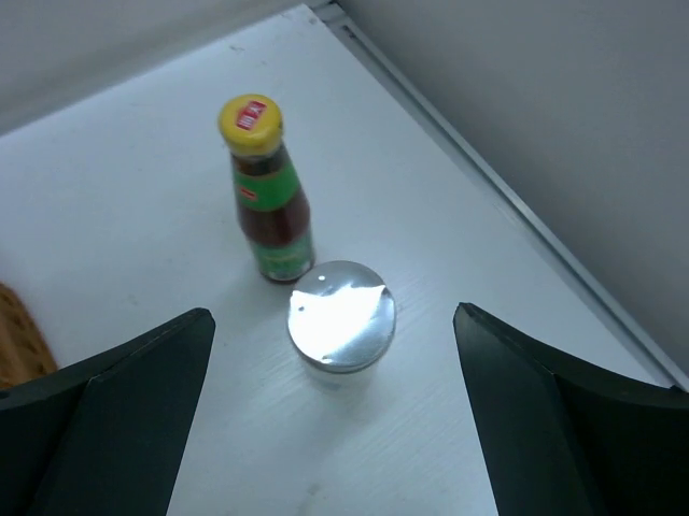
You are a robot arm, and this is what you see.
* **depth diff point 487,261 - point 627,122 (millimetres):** 74
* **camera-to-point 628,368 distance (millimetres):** 362
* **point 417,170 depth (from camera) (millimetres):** 434
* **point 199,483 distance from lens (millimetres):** 319
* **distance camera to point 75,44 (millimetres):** 432
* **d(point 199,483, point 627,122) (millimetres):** 429
